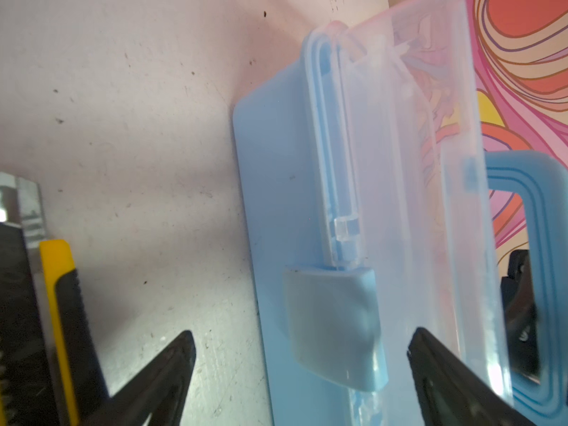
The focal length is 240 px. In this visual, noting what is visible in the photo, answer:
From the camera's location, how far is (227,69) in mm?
158

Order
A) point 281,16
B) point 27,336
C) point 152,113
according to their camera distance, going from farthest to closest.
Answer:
point 281,16, point 152,113, point 27,336

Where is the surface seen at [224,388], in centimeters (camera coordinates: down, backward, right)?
(9.5, -14.2, -3.4)

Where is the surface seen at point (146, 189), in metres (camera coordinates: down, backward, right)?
(-0.011, -0.120, -0.066)

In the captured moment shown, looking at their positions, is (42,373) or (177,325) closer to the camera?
(42,373)

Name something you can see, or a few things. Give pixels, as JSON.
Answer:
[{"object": "latch", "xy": [330, 324]}, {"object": "yellow-and-black utility knife", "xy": [13, 313]}]

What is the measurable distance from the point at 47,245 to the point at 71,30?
8.2 centimetres

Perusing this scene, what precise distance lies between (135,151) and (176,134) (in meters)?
0.022

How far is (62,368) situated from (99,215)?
0.173 feet

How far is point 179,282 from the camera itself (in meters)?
0.128

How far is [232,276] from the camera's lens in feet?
0.495

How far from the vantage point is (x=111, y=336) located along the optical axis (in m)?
0.107

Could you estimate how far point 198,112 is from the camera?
14.1 centimetres

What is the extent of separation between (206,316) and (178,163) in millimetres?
80

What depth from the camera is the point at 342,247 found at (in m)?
0.105

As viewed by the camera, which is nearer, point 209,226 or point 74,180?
point 74,180

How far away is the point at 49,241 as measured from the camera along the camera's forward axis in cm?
9.4

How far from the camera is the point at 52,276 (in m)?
0.093
